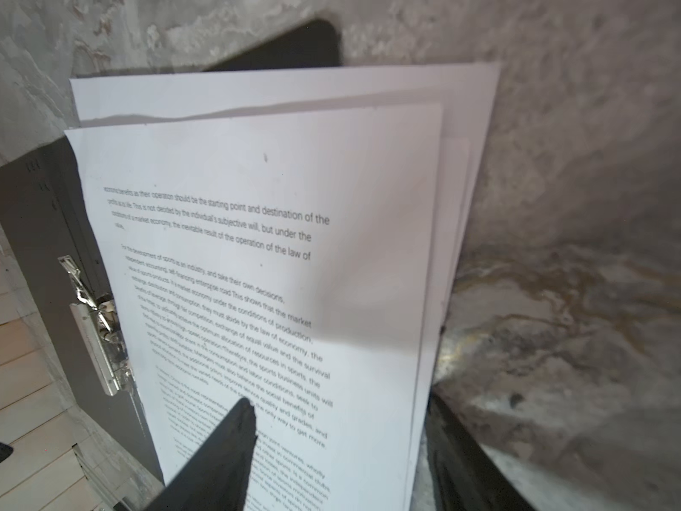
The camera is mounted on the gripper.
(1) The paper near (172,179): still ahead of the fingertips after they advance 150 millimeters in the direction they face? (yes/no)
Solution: no
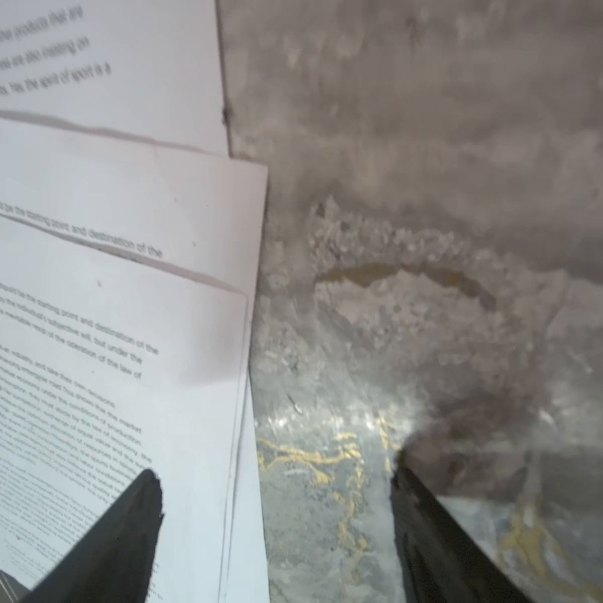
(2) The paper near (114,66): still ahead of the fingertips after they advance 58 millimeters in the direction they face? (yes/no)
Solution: no
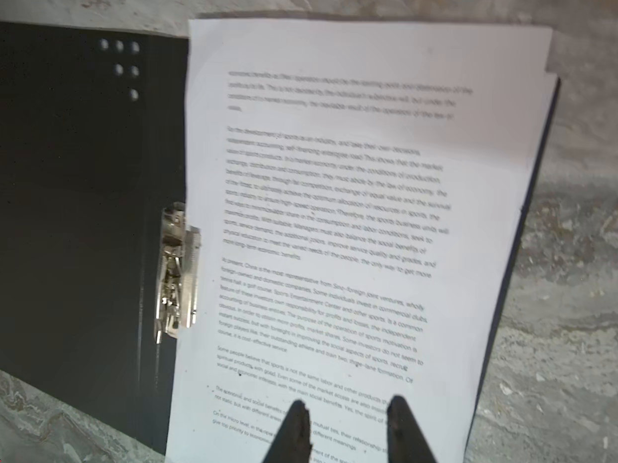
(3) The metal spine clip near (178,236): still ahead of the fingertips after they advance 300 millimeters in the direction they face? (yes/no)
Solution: no
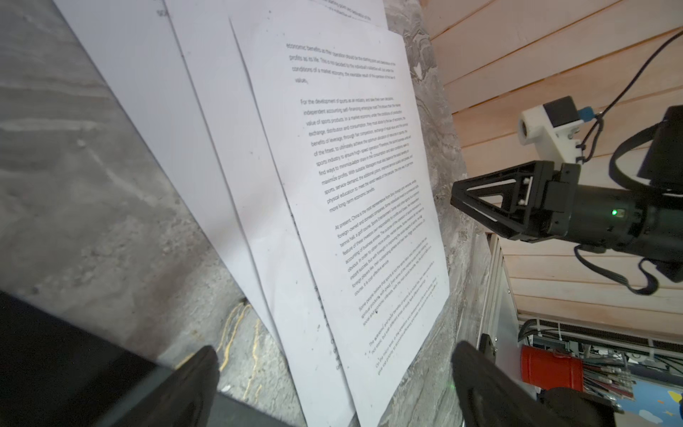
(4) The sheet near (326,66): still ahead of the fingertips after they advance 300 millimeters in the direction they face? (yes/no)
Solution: no
